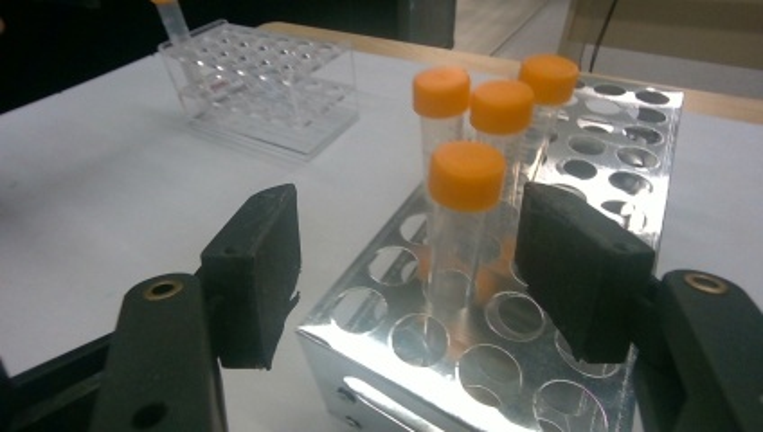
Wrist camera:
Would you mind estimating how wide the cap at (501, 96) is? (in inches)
0.8 inches

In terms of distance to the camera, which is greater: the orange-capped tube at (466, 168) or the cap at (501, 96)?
the cap

